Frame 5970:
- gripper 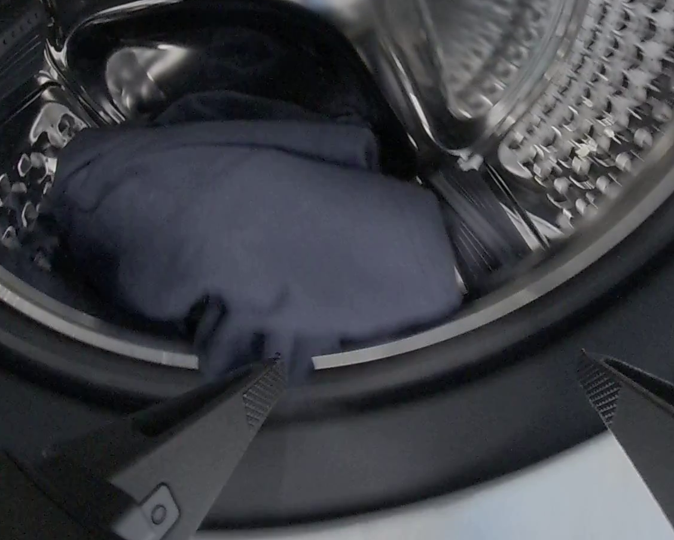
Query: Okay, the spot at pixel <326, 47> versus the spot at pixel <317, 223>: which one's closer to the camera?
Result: The spot at pixel <317, 223>
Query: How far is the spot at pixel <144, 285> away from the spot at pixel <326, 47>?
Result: 20.8 cm
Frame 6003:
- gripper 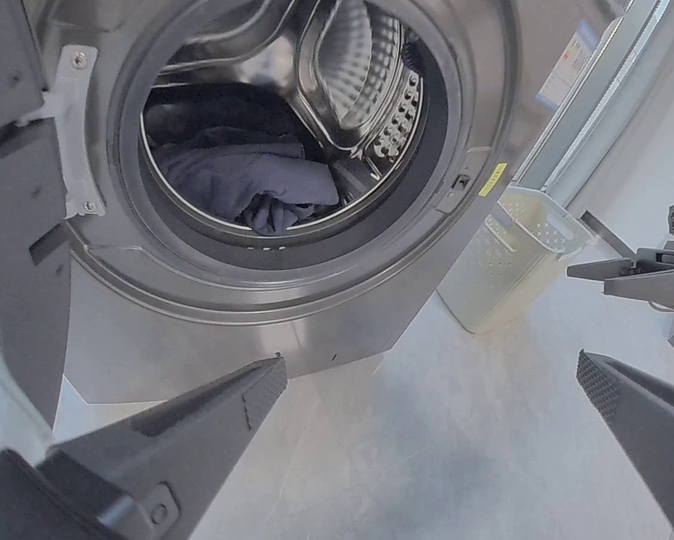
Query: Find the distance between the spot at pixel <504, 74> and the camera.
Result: 23.6 cm
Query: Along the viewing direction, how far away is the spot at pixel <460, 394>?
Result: 68.1 cm
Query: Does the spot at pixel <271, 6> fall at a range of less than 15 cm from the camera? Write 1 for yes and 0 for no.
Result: 0
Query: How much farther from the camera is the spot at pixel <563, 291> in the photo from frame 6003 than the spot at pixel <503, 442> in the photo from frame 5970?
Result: 100.9 cm
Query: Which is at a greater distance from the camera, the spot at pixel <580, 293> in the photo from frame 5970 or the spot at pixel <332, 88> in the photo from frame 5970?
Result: The spot at pixel <332, 88> in the photo from frame 5970
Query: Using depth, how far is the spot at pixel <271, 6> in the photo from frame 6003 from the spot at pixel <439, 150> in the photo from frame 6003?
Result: 32.0 cm
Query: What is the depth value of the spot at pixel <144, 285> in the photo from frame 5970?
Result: 12.6 cm
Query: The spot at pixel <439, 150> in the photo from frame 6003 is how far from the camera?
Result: 30.1 cm
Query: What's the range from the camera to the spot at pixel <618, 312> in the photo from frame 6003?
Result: 113.8 cm
